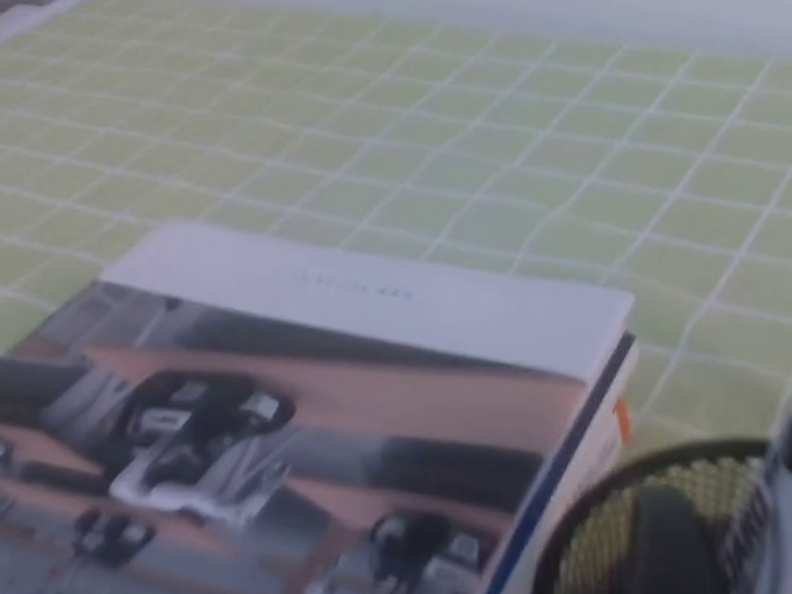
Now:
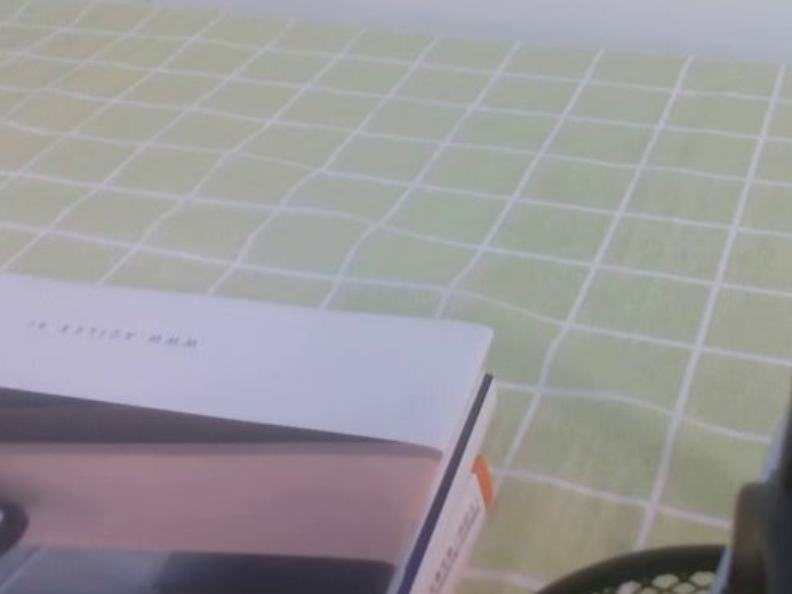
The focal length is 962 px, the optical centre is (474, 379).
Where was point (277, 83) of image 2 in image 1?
[480, 89]
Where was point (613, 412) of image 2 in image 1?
[739, 376]
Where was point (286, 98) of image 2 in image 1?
[487, 102]
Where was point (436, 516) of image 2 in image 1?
[577, 431]
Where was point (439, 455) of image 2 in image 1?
[584, 384]
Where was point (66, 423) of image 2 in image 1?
[322, 347]
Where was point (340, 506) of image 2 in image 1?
[507, 415]
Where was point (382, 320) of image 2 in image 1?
[548, 286]
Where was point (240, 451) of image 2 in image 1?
[440, 373]
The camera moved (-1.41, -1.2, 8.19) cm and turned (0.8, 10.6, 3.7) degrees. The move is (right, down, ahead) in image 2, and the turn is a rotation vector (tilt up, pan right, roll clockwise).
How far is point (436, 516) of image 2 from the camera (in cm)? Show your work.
In image 1: (577, 431)
Lens distortion: small
Corrected for the turn = (577, 431) rotated by (-0.8, -10.6, -3.7) degrees = (402, 443)
Parallax in y = 443 − 516 = -73 px
Pixels from centre = 443 − 379 = 64 px
Depth = (focal length × move down − pixels from centre × move ahead) / parallax = (962 × (-1.2) − 64 × 8.19) / (-73) = (-1154.4 − 524.16) / (-73) = -1678.56 / (-73) = 23.0 cm
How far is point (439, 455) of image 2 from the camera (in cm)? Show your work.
In image 1: (584, 384)
Lens distortion: small
Corrected for the turn = (584, 384) rotated by (-0.8, -10.6, -3.7) degrees = (406, 396)
Parallax in y = 396 − 455 = -59 px
Pixels from centre = 396 − 379 = 17 px
Depth = (focal length × move down − pixels from centre × move ahead) / parallax = (962 × (-1.2) − 17 × 8.19) / (-59) = (-1154.4 − 139.23) / (-59) = -1293.63 / (-59) = 21.9 cm
